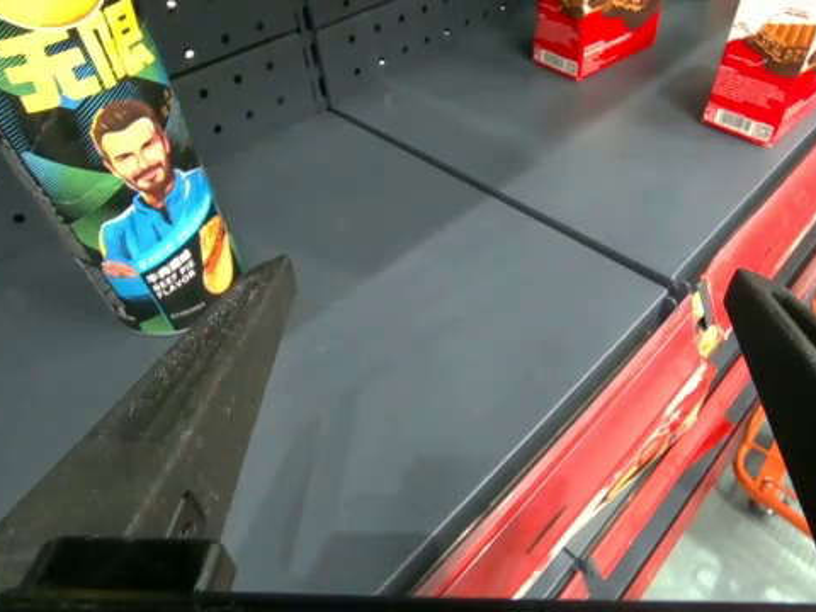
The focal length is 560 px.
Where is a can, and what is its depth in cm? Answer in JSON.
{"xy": [55, 65], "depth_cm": 19.0}
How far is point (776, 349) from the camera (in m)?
0.104
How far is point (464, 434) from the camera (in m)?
0.241
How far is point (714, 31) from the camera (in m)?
0.493
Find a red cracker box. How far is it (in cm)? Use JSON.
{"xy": [793, 41], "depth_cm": 34.6}
